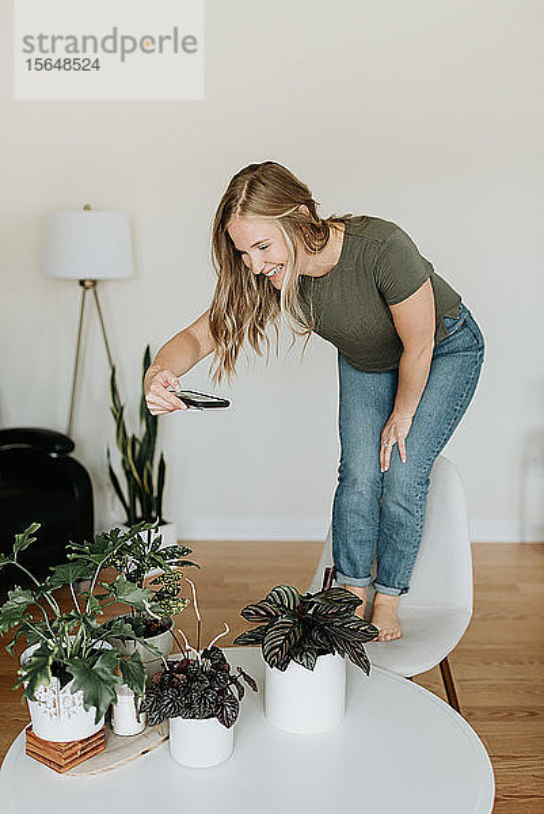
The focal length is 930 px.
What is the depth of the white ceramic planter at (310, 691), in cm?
150.7
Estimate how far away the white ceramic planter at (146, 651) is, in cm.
157.6
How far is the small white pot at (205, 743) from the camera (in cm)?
140.4
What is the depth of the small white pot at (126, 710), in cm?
146.4
